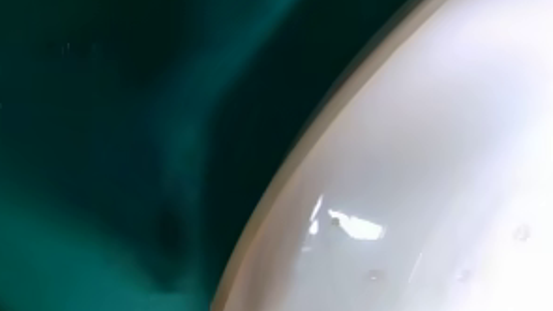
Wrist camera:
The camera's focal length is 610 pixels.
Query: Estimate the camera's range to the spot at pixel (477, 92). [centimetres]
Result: It's 9.0 centimetres away.
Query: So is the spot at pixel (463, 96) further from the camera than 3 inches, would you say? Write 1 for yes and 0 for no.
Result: 1
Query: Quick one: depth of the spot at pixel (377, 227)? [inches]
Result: It's roughly 3.9 inches from the lens.
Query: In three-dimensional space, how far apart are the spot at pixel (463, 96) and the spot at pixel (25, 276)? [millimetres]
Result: Roughly 75 millimetres.
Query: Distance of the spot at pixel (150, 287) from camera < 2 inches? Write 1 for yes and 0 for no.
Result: 0
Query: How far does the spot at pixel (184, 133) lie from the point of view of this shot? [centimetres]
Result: Around 9.0 centimetres.
